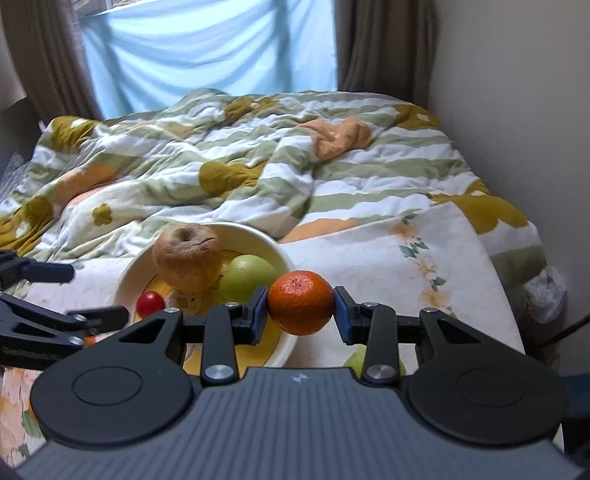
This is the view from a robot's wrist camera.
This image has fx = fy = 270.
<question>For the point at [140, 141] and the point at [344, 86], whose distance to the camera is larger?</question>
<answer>The point at [344, 86]</answer>
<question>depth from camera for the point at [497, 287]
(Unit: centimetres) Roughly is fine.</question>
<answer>About 24 cm</answer>
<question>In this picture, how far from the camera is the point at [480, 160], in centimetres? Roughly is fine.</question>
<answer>About 81 cm</answer>
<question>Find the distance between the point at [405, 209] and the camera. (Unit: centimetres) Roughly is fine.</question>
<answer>About 53 cm</answer>
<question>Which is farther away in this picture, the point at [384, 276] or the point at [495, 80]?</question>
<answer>The point at [495, 80]</answer>
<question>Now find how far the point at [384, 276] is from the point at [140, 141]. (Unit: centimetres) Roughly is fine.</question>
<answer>About 84 cm</answer>
